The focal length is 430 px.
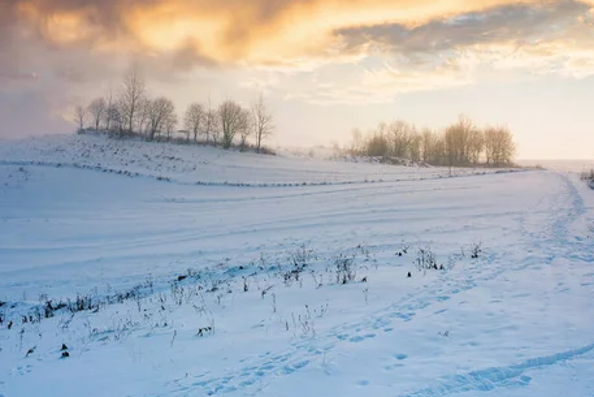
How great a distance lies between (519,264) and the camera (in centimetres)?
1278

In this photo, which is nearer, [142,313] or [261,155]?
[142,313]

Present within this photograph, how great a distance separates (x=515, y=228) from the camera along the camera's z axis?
747 inches

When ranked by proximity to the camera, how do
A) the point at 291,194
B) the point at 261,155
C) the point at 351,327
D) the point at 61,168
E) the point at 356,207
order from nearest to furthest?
the point at 351,327 → the point at 356,207 → the point at 291,194 → the point at 61,168 → the point at 261,155

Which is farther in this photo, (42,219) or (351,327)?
(42,219)

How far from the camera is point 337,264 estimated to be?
46.4 feet

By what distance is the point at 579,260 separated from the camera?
12803 millimetres

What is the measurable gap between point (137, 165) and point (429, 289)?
161ft

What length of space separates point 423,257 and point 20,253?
1964cm

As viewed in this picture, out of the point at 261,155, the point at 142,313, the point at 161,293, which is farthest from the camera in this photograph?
the point at 261,155

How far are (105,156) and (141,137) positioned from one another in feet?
70.7

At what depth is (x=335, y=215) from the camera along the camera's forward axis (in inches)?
1024

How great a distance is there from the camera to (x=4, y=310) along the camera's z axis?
1350 cm

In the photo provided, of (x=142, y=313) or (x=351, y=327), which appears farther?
(x=142, y=313)

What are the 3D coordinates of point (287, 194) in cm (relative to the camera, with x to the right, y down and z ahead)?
(-90, -34, 3942)

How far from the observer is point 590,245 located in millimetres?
14724

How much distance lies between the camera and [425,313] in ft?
30.0

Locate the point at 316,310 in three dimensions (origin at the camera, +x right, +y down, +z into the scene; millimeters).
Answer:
(437, 2591, 9857)

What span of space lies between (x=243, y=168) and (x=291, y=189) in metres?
16.8

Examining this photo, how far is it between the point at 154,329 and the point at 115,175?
4107 centimetres

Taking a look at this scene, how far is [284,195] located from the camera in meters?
38.6

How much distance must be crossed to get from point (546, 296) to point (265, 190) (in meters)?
34.1

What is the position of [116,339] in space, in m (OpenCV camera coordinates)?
(-3.96, 3.07, 8.98)
